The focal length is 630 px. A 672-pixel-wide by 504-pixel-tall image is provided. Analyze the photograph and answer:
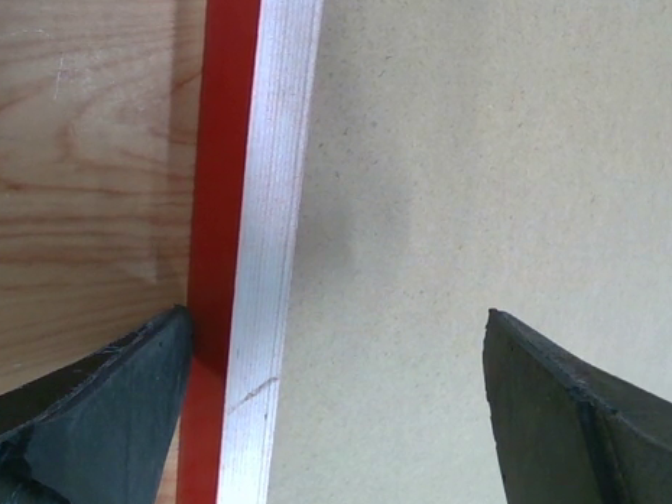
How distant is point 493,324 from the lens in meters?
0.140

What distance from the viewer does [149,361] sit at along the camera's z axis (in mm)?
120

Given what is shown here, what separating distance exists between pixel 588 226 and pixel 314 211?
0.148 meters

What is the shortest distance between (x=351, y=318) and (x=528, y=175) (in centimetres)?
8.5

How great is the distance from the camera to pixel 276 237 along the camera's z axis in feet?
0.462

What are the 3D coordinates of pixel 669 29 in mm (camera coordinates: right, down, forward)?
(134, -90, 248)

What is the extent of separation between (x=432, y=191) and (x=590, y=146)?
0.291ft

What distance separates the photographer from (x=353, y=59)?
152mm

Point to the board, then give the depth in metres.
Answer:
(536, 113), 0.209 metres

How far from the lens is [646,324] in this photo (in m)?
0.336

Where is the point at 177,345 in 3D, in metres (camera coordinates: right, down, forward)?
(-0.036, 0.021, 0.141)

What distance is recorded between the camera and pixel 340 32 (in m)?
0.146

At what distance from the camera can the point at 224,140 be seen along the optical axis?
133 mm

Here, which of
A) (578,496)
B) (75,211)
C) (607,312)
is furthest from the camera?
(607,312)

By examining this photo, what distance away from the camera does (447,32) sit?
169mm

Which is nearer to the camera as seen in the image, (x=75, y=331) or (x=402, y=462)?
(x=75, y=331)

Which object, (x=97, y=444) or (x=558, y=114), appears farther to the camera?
(x=558, y=114)

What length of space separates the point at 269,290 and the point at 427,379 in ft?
0.312
